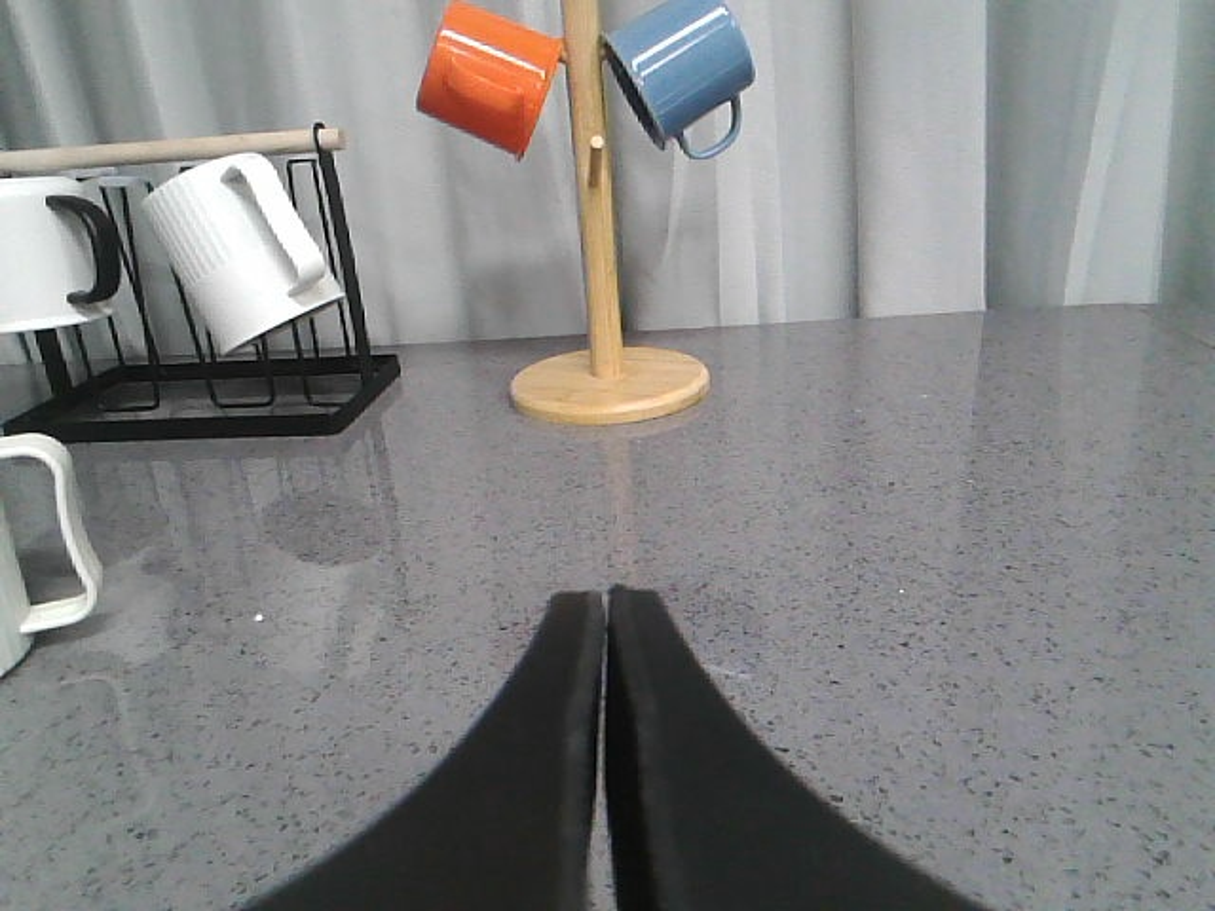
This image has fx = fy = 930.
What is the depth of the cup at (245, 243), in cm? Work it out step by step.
True size ≈ 7.7 cm
Endpoints: (180, 280), (296, 215)
Size in the image = sqrt((296 - 180)^2 + (280 - 215)^2) = 133 px
Depth = focal length * true size / size in the image = 930 * 7.7 / 133 = 53.8 cm
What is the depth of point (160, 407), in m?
0.632
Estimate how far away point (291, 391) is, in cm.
65.7
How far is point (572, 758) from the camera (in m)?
0.076
